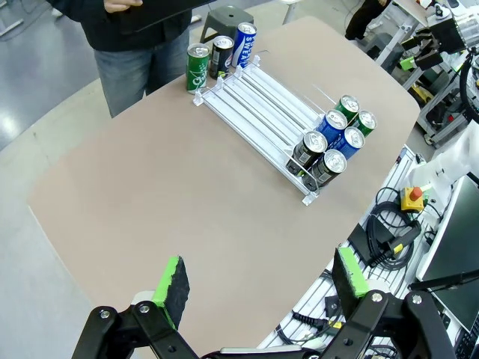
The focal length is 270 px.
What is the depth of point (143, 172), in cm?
56.4
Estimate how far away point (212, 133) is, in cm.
63.3
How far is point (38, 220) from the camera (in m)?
0.475
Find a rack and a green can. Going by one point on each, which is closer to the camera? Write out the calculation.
Rack: at (262, 110), depth: about 68.2 cm
Green can: at (198, 51), depth: about 55.9 cm
Depths: 55.9 < 68.2
Answer: green can
